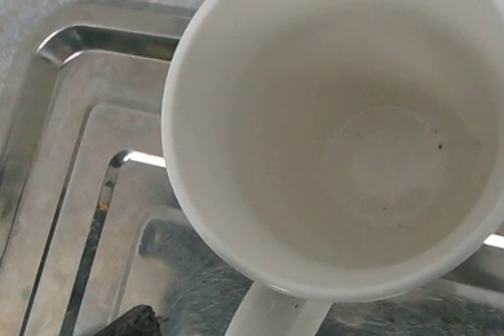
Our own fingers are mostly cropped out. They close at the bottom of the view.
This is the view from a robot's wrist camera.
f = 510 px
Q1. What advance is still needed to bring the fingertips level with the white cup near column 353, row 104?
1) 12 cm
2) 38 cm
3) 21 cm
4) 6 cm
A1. 1)

